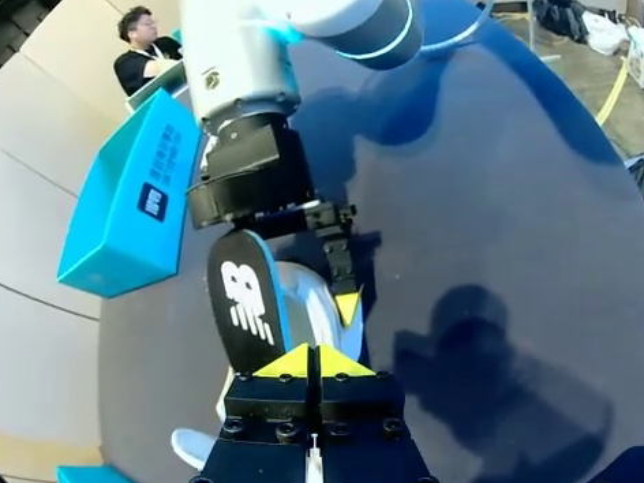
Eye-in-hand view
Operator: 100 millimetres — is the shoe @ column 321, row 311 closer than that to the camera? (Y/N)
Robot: N
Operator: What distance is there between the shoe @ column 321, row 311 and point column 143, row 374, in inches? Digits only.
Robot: 15
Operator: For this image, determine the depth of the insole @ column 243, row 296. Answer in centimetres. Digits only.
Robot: 19
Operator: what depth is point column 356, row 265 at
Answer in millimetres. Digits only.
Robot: 297
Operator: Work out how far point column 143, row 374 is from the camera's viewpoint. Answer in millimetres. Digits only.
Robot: 385
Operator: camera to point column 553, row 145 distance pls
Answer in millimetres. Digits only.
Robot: 235
